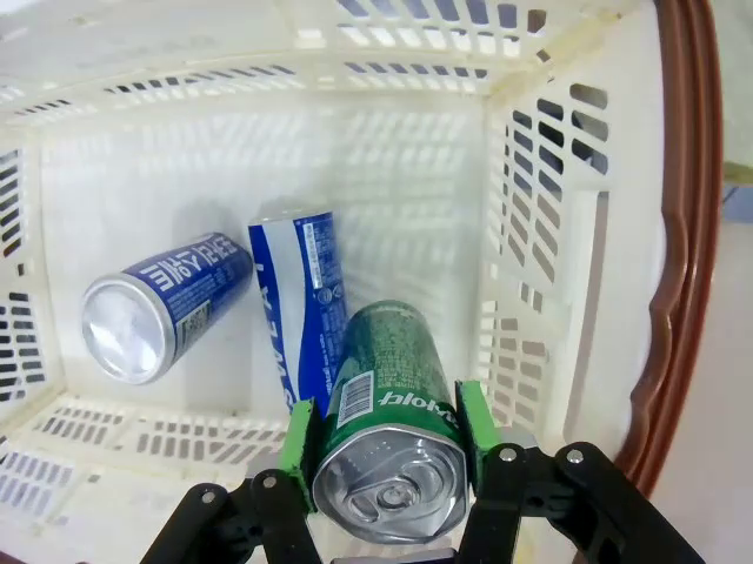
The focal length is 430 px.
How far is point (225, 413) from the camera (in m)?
0.30
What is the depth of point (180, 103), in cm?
25.0
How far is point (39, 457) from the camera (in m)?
0.21
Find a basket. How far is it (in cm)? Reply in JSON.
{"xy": [513, 158], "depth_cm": 22.5}
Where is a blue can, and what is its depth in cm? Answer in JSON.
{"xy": [297, 259], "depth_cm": 22.0}
